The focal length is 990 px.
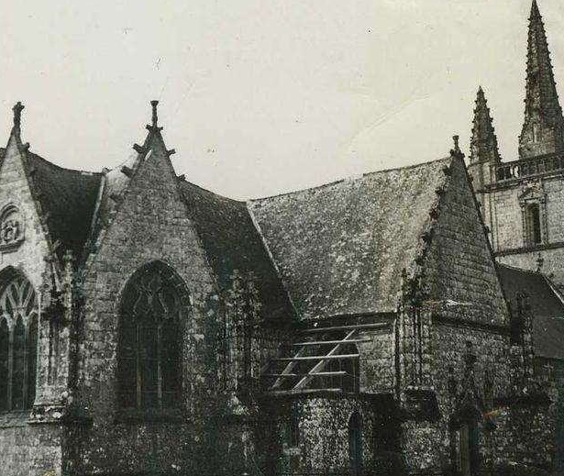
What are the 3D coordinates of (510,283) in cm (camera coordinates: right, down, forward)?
(1094, 220, 4738)

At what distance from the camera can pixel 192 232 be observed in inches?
1175

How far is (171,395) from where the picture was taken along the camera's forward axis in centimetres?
2883

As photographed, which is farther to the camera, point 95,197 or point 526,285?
point 526,285

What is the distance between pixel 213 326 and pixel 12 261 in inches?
244

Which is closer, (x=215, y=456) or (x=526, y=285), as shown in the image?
(x=215, y=456)

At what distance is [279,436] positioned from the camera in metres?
29.1

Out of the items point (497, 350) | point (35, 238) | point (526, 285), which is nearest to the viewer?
point (35, 238)

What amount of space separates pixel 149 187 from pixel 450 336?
10801 mm

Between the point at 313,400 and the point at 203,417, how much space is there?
3.29m

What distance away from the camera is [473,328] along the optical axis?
33112 mm

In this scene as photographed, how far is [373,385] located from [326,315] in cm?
292

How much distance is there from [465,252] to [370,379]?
5829 mm

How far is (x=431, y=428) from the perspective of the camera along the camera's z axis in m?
29.3

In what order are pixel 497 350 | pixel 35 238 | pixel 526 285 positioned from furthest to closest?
pixel 526 285, pixel 497 350, pixel 35 238

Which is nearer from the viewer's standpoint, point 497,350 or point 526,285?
point 497,350

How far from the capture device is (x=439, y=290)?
31910mm

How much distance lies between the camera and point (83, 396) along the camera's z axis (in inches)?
1052

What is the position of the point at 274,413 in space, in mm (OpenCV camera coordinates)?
(-219, 5216, 29287)

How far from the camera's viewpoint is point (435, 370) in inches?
1212

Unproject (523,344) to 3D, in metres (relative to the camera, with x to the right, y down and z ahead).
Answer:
(8.45, 3.73, 34.63)

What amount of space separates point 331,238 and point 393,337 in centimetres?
551

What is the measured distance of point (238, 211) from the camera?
121ft
